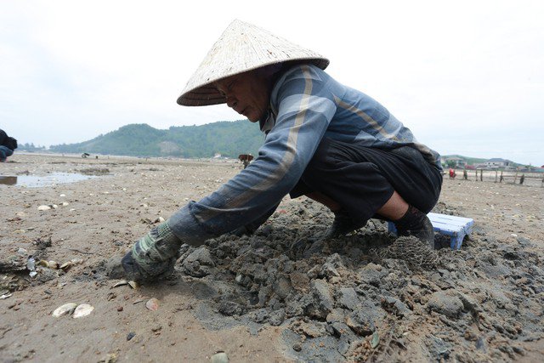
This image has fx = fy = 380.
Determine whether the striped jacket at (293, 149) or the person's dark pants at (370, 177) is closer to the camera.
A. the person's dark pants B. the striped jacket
B
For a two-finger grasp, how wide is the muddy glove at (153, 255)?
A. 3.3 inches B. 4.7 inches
B
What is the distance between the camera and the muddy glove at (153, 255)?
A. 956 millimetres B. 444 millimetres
A
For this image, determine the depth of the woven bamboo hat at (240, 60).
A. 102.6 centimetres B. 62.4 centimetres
A
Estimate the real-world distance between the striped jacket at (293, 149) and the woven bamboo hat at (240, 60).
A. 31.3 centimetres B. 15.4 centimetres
A
